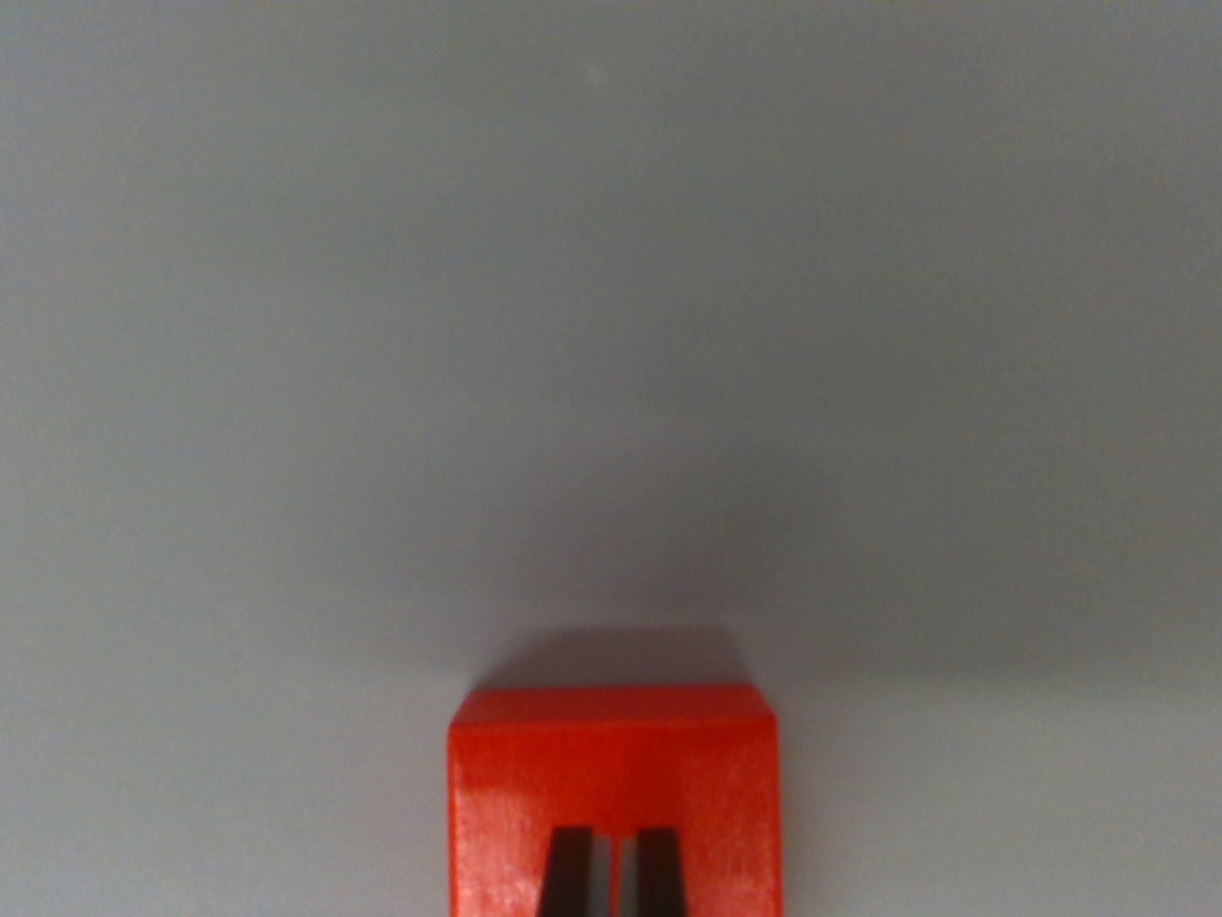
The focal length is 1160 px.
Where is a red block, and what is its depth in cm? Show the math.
Pixel: (621, 763)
Opposite edges: (449, 800), (778, 800)
Apparent size = 778 − 449 = 329 px
Real size ≈ 4.3 cm
Depth = focal length × real size ÷ apparent size = 1160 × 4.3 ÷ 329 = 15.2 cm
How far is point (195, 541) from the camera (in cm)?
17.3
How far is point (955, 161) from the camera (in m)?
0.174
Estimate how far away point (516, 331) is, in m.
0.174
